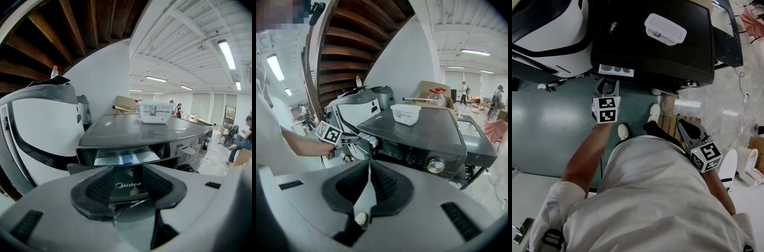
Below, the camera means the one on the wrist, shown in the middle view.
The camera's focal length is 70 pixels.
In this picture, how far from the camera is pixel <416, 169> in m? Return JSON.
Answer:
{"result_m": 0.299}
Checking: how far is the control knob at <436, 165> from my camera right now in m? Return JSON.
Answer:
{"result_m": 0.230}
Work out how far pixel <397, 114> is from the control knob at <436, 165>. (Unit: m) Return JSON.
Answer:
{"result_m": 0.316}
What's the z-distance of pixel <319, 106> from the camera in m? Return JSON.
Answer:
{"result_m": 1.210}
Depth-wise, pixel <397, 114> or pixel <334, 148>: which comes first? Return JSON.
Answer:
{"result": "pixel <334, 148>"}
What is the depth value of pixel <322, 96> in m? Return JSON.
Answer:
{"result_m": 1.314}
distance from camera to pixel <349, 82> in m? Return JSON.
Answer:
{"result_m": 1.670}
